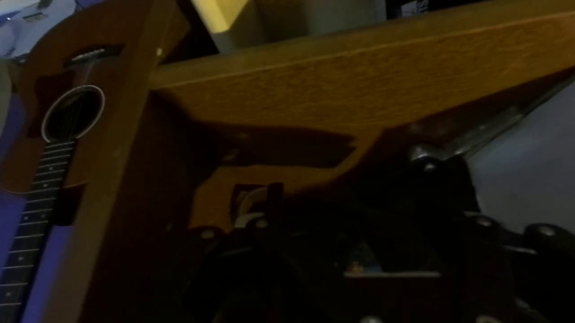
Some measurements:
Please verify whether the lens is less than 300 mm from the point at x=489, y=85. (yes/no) yes
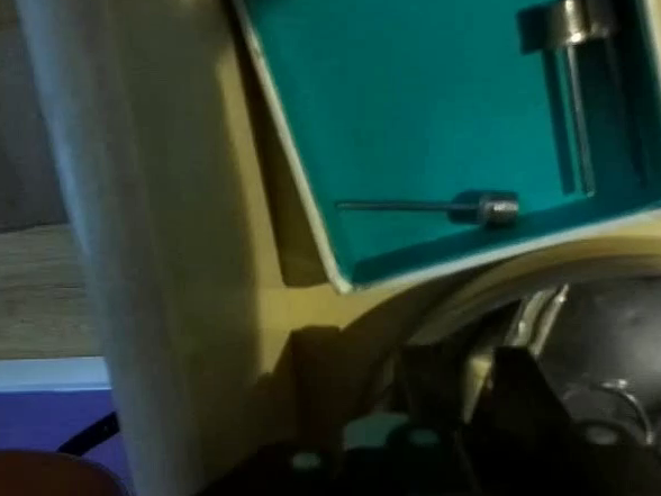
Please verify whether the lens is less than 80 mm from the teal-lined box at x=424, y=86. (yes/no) no
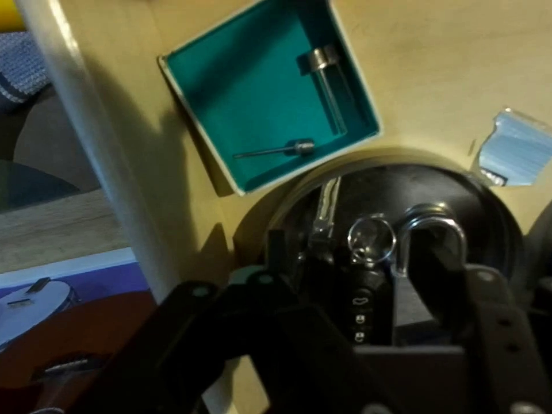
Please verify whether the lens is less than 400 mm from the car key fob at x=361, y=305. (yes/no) yes
